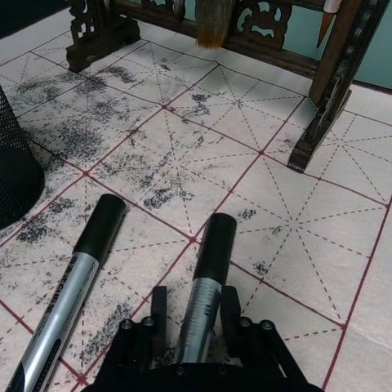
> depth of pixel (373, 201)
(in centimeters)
23.9 centimeters
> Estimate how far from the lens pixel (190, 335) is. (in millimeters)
156 millimeters
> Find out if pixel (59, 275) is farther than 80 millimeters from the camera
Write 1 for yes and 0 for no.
1
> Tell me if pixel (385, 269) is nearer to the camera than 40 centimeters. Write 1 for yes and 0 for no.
1
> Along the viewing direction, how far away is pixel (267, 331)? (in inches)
5.5 inches
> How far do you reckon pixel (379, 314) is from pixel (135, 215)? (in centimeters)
16.1 centimeters
